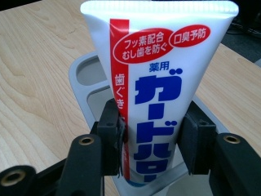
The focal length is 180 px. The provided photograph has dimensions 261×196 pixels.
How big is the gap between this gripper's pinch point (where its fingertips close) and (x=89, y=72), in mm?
72

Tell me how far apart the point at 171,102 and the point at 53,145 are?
0.632 feet

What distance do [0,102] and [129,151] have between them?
0.818ft

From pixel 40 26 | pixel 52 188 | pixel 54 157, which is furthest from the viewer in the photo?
pixel 40 26

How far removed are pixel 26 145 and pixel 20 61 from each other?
160 millimetres

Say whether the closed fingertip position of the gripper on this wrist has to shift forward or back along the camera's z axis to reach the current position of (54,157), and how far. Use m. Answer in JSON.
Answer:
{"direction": "forward", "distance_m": 0.100}

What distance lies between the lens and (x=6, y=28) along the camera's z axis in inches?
14.13

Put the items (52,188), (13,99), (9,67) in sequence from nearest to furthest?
(52,188)
(13,99)
(9,67)

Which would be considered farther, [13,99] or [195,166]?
[13,99]

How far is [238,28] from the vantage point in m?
1.53

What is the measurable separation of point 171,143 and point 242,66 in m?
0.30

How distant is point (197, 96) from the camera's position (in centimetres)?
27.4

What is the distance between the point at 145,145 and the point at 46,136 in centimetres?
18.3

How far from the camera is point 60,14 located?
39.5cm

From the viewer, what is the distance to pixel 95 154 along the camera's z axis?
0.06 meters

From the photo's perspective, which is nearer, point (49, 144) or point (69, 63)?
point (49, 144)

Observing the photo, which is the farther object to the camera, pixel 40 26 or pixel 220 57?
pixel 40 26

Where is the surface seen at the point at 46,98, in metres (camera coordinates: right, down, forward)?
(-0.124, 0.001, 0.262)

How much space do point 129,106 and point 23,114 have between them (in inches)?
8.85

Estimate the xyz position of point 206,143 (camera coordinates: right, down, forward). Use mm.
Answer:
(31, 19, 72)

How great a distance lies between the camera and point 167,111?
7.7 cm

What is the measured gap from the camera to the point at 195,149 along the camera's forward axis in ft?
0.24

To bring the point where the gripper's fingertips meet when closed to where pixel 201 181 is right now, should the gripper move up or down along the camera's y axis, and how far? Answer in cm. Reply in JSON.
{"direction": "down", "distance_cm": 8.7}

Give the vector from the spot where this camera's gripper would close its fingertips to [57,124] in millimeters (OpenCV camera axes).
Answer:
(-108, 29, 125)

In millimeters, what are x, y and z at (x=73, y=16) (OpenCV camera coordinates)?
(-125, -179, 391)

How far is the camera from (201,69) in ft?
0.22

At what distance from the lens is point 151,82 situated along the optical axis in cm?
6.9
